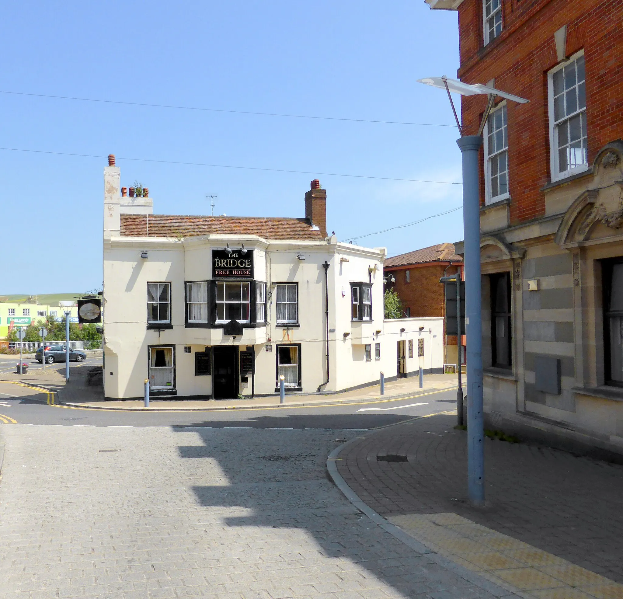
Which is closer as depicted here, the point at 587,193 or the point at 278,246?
the point at 587,193

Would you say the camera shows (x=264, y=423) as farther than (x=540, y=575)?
Yes

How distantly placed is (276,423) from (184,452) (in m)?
5.36

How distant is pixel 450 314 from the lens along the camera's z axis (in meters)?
13.1

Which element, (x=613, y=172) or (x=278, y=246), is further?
(x=278, y=246)

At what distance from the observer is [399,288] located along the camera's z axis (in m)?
43.3

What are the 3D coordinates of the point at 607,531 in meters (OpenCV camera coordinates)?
(3.34, 2.62, 6.53)

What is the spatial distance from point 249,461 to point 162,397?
14.6 m

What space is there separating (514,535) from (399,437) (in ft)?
21.6

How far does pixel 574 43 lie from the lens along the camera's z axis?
10.1m

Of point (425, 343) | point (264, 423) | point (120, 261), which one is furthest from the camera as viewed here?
point (425, 343)

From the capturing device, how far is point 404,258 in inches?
1804

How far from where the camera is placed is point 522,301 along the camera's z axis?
11688mm

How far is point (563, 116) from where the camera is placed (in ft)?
35.4

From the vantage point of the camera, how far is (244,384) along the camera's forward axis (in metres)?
25.2

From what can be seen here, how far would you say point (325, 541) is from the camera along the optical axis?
643cm

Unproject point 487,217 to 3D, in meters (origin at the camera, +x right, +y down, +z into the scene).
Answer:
(3.91, -1.84, 12.90)

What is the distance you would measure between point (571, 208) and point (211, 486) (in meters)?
7.50

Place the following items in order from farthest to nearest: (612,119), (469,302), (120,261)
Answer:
(120,261), (612,119), (469,302)

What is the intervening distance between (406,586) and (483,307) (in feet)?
28.9

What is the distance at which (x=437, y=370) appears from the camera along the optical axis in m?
36.0

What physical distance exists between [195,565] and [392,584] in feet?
6.42

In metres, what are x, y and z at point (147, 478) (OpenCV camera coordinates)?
(-2.78, 3.04, 9.81)
